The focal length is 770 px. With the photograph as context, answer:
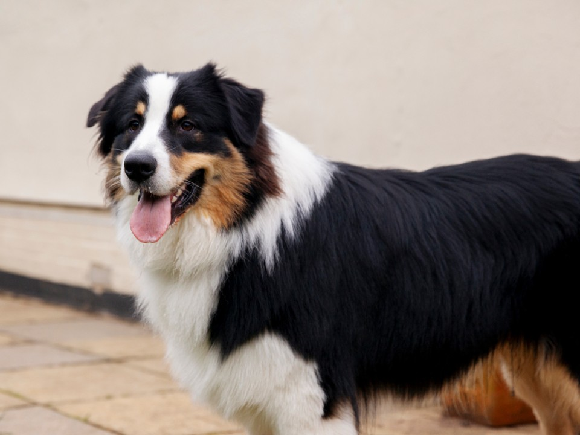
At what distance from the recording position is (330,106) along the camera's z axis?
5859 millimetres

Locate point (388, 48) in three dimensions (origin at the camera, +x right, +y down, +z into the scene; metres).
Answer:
(0.69, -1.19, 5.38)

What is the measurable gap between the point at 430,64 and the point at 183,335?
276cm

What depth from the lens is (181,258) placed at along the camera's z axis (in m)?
3.24

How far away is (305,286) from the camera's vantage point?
3.14 m

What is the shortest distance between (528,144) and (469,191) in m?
1.45

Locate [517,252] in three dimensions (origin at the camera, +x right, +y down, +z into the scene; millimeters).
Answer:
(979, 152, 3303)

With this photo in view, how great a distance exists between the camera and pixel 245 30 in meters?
6.51

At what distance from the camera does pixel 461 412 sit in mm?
4504

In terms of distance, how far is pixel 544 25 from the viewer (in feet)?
14.9

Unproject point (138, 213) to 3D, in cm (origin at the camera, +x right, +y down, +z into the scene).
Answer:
(-63, -2, 317)

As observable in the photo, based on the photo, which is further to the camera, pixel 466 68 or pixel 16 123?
pixel 16 123

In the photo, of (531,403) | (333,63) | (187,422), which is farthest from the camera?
(333,63)

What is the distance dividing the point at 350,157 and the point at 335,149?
0.19 m

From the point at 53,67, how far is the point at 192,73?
566 centimetres

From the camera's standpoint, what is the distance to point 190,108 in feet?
10.5

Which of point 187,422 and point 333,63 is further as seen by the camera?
point 333,63

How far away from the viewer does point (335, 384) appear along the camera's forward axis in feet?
10.1

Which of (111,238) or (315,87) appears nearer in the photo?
(315,87)

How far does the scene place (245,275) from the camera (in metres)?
3.17

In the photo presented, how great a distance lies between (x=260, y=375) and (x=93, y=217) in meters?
5.30

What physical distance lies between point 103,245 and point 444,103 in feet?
13.7

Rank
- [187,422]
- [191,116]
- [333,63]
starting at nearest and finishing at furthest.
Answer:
[191,116] < [187,422] < [333,63]
